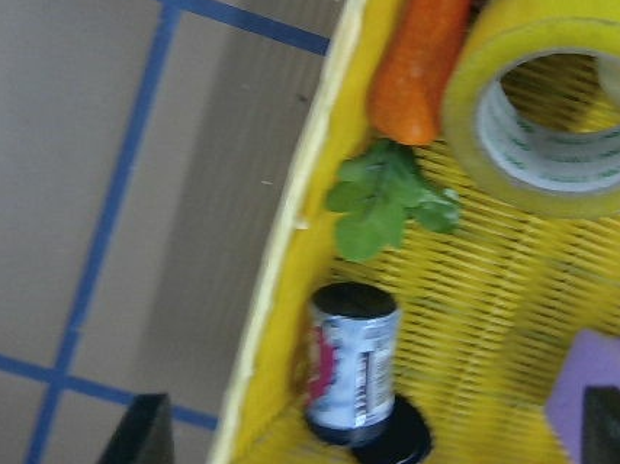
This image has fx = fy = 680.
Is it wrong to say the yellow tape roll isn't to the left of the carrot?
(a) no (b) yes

(a)

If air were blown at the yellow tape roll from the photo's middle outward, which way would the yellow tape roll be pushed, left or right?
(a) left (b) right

(b)

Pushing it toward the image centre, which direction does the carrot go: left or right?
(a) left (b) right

(a)

